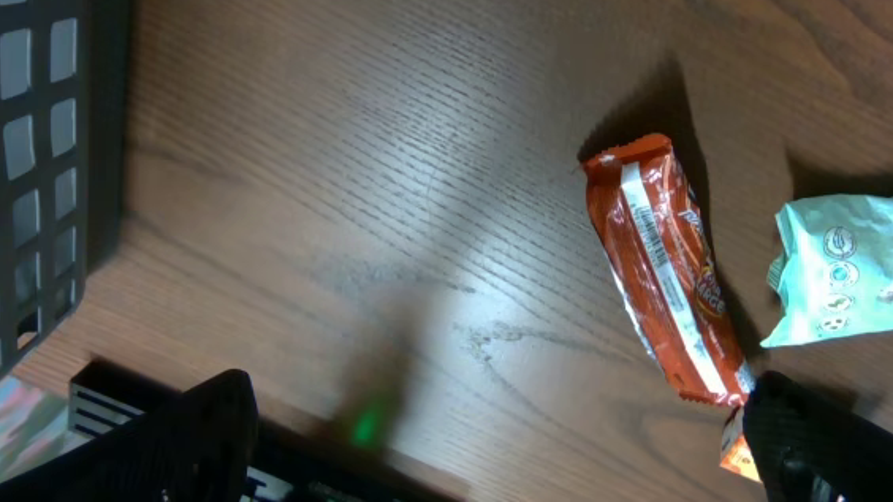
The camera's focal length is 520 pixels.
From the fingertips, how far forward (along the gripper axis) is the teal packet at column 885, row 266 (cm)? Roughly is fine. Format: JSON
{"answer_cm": 11}

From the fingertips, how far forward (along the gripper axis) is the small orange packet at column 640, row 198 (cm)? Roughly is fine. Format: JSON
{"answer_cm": 14}

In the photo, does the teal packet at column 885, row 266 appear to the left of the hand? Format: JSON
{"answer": false}

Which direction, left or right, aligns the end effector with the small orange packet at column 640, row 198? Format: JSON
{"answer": "right"}

